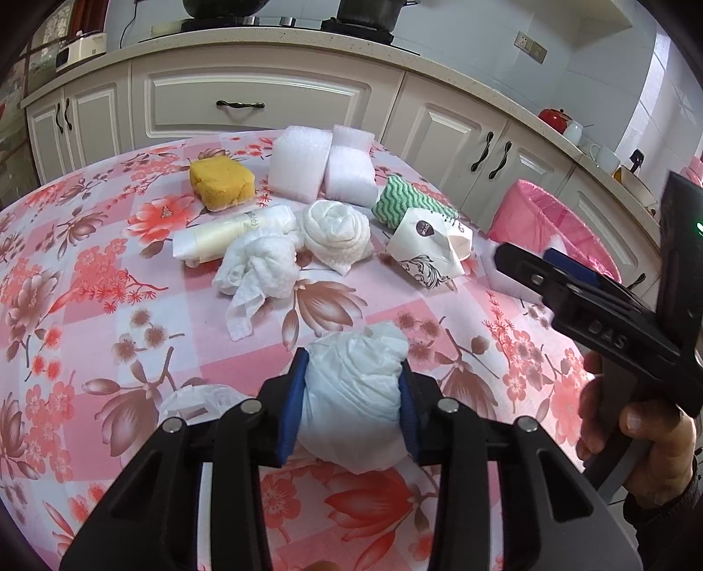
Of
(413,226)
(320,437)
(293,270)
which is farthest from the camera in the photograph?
(413,226)

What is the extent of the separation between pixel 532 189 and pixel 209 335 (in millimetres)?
511

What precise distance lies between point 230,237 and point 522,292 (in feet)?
0.925

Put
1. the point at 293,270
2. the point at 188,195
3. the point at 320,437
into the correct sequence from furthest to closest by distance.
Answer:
the point at 188,195, the point at 293,270, the point at 320,437

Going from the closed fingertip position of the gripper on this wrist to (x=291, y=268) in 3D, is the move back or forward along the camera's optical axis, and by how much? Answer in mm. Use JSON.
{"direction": "forward", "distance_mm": 30}

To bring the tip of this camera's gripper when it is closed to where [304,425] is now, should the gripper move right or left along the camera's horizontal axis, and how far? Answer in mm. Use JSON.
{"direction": "left", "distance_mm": 18}

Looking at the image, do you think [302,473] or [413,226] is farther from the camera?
[413,226]

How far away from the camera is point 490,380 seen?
18.1 centimetres

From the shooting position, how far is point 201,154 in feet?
0.952

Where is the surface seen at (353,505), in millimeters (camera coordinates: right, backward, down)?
(2, -109, 114)

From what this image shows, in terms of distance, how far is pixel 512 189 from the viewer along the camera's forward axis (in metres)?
0.335

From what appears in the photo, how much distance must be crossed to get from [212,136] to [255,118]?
0.286 m

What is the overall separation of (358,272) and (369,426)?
138 millimetres

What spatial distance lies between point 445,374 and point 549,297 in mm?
93

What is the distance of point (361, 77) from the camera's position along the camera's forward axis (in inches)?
18.70

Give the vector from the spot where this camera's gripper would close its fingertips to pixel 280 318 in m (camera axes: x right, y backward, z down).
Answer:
(-0.045, -0.042, -0.015)

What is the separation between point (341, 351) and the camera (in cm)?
10.9

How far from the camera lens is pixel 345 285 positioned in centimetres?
20.4

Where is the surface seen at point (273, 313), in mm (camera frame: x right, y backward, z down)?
(-50, -174, 16)

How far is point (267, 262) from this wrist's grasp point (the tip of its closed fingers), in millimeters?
72

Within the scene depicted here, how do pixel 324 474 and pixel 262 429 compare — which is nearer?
pixel 262 429

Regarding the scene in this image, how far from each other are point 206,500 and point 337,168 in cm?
29.9

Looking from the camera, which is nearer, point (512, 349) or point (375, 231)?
point (512, 349)

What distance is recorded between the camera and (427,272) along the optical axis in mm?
206

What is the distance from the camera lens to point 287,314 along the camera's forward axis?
0.577 feet

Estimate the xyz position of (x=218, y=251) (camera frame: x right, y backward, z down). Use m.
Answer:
(-0.090, -0.170, -0.026)

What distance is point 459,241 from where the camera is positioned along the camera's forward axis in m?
0.220
